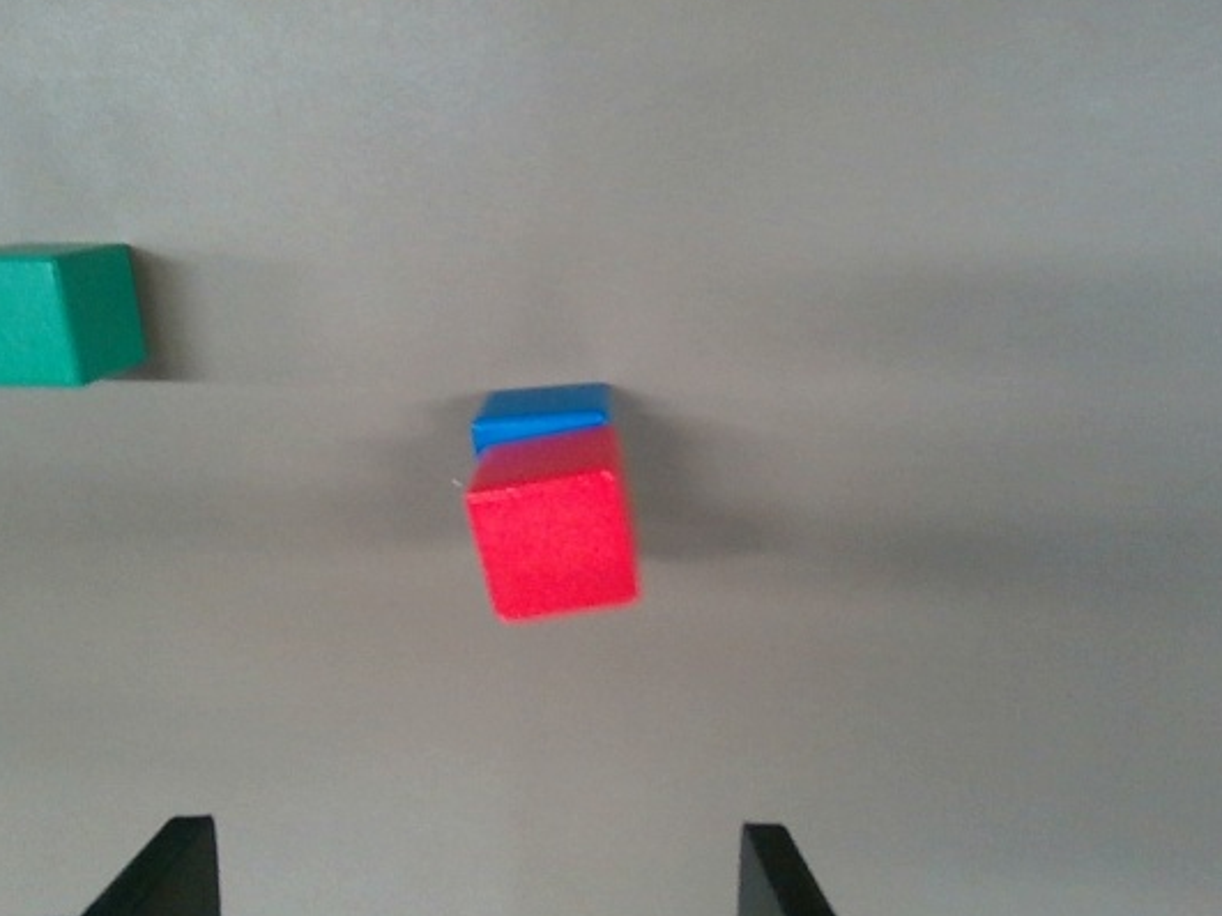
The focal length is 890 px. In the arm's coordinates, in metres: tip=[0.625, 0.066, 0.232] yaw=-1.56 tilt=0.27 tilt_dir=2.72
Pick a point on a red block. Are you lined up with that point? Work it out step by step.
Red block: at (548, 495)
Spot straight below the gripper: (554, 566)
Gap right in the picture ≈ -0.002 m
Gap up in the picture ≈ 0.023 m
Picture right, in the arm's axes = (cos(yaw), sin(yaw)) = (cos(-1.56), sin(-1.56)) = (0.011, -1.000)
Picture up, in the arm's axes = (-sin(yaw), cos(yaw)) = (1.000, 0.011)
Move = gap right * picture right + gap up * picture up = -0.002 * (0.011, -1.000) + 0.023 * (1.000, 0.011) = (0.023, 0.002) m
Goal = tip + move = (0.625, 0.066) + (0.023, 0.002) = (0.648, 0.068) m
Distance to move = sqrt(0.023^2 + 0.002^2) = 0.023 m
Lined up (within 0.02 m)? 0.023 >= 0.02, so no
